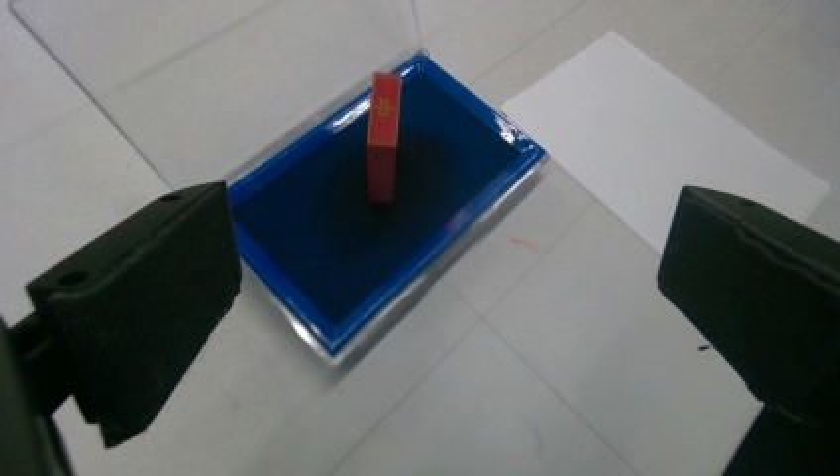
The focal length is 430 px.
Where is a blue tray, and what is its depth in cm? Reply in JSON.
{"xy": [339, 252], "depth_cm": 17.5}
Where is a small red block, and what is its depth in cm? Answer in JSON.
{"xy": [383, 125], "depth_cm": 15.1}
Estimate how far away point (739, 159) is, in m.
0.231
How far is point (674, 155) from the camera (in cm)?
22.8
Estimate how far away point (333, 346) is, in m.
0.159
